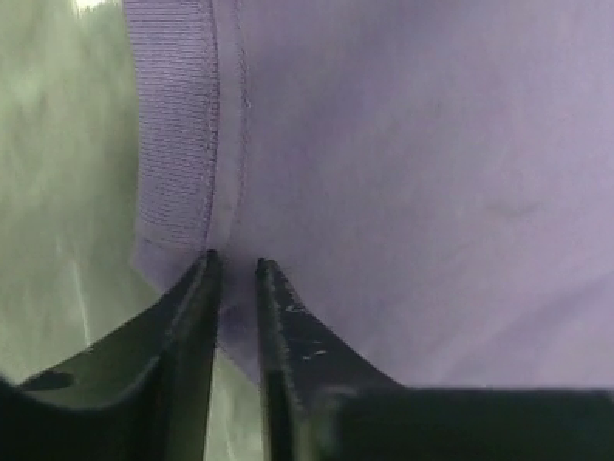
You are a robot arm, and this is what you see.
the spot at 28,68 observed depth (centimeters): 13
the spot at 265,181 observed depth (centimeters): 14
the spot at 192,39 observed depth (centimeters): 13
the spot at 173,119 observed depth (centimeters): 14
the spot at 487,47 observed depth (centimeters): 14
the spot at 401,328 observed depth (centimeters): 17
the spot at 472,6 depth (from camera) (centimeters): 13
